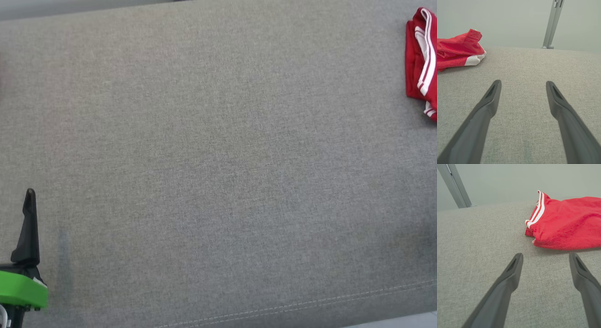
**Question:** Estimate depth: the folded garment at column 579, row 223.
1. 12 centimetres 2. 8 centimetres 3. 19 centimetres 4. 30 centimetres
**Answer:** 3

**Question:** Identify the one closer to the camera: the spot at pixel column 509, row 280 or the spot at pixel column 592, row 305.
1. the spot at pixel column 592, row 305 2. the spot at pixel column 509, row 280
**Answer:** 1

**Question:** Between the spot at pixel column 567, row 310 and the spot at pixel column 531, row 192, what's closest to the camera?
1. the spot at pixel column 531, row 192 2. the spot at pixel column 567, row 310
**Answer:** 2

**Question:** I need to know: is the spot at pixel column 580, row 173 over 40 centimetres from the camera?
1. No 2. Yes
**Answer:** 2

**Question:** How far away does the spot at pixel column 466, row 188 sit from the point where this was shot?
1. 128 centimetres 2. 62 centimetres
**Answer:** 2

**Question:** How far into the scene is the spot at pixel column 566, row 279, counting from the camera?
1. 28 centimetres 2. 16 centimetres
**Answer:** 2

